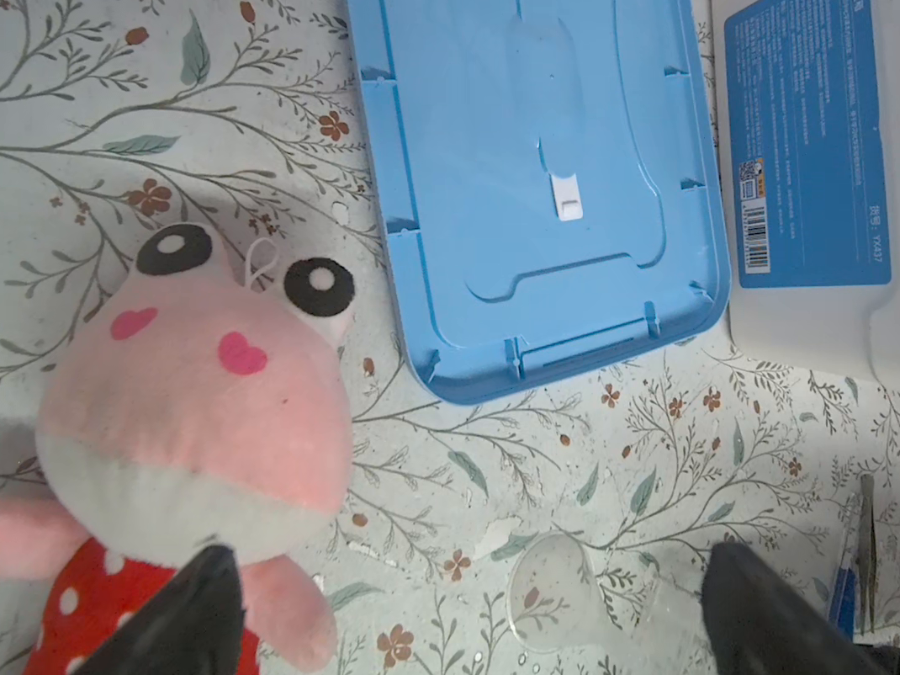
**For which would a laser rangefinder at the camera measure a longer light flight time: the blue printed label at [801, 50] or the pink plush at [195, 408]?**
The blue printed label

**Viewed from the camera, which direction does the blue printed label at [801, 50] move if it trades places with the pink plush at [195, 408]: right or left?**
Left

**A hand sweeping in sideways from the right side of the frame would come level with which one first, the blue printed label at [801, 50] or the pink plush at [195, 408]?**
The blue printed label

